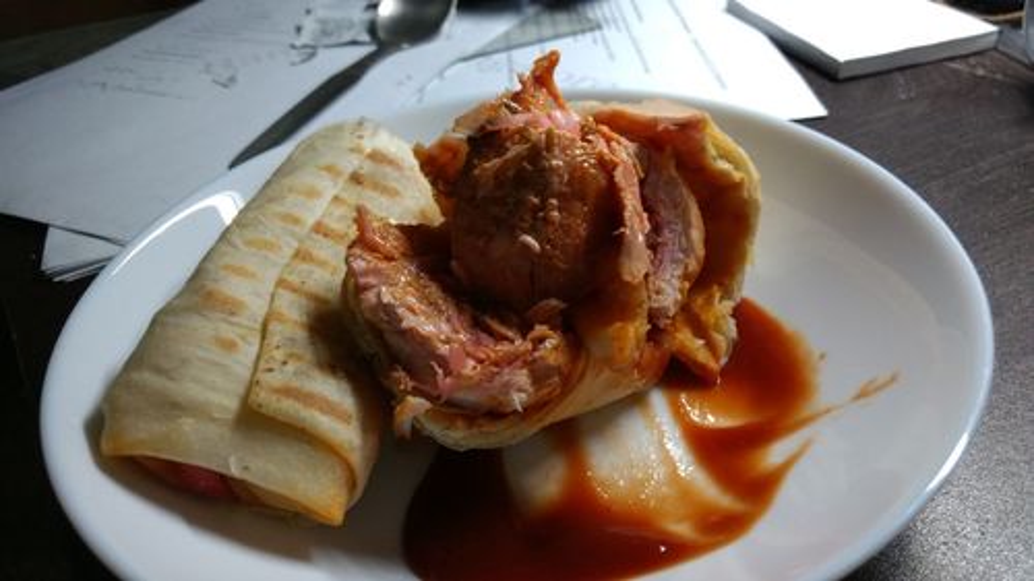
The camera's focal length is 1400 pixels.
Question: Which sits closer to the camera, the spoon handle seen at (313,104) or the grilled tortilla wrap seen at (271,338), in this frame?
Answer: The grilled tortilla wrap, by the look of it.

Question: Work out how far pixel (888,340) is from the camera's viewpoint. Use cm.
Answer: I'd estimate 38.3 cm.

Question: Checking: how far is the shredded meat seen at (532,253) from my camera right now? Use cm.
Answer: I'd estimate 36.1 cm.

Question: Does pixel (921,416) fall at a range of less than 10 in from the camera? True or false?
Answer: False

